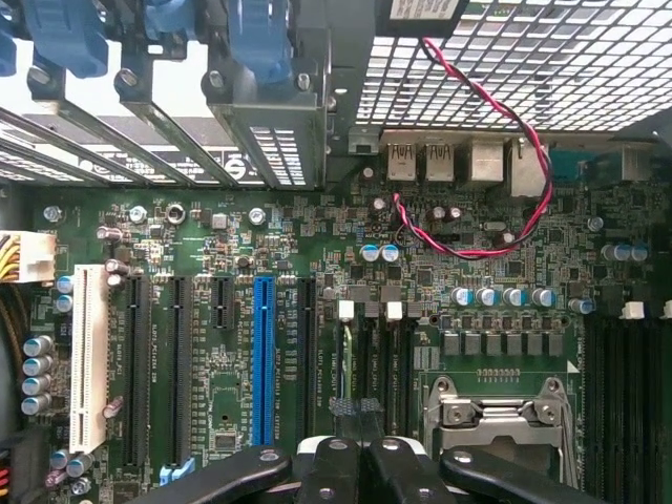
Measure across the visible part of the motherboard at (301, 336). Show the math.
Real size ≈ 26.3 cm
Endpoints: (55, 345), (585, 326)
Size in the image = √((585 - 55)² + (345 - 326)²) = 530 px
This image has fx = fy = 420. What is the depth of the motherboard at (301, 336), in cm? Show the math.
Depth = focal length · real size / size in the image = 420 · 26.3 / 530 = 20.8 cm
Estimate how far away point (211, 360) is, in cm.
20.2
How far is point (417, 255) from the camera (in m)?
0.206
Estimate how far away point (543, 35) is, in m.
0.100
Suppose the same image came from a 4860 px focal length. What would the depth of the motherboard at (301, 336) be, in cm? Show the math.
Depth = focal length · real size / size in the image = 4860 · 26.3 / 530 = 241.2 cm
